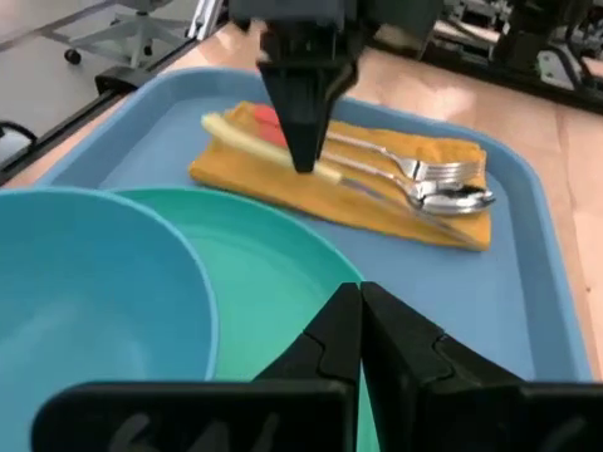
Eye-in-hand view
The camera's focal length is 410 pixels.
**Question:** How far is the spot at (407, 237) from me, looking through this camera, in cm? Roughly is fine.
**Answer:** ~30 centimetres

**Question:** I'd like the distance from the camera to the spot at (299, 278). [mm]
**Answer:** ~253 millimetres

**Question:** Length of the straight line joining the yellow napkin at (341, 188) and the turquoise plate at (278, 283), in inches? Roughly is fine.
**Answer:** ~4 inches

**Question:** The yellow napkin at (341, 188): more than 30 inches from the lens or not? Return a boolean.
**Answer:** false

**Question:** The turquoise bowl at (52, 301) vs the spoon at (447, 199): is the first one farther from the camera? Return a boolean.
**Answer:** false

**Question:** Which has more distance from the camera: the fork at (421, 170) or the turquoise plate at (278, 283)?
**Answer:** the fork

